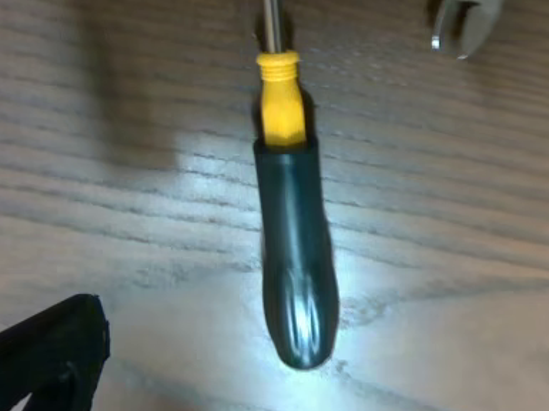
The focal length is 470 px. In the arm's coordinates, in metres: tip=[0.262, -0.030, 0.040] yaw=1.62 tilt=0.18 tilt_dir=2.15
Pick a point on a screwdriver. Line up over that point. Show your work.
Screwdriver: pixel (297, 264)
Spot straight below the gripper: (309, 235)
Gap right in the picture ≈ -0.003 m
Gap up in the picture ≈ -0.009 m
Picture right, in the arm's axes = (cos(yaw), sin(yaw)) = (cos(1.62), sin(1.62)) = (-0.049, 0.999)
Picture up, in the arm's axes = (-sin(yaw), cos(yaw)) = (-0.999, -0.049)
Move = gap right * picture right + gap up * picture up = -0.003 * (-0.049, 0.999) + (-0.009) * (-0.999, -0.049) = (0.009, -0.003) m
Goal = tip + move = (0.262, -0.030) + (0.009, -0.003) = (0.271, -0.033) m
Distance to move = sqrt(0.009^2 + (-0.003)^2) = 0.009 m
Lined up before the move (within 0.02 m)? 0.009 < 0.02, so yes
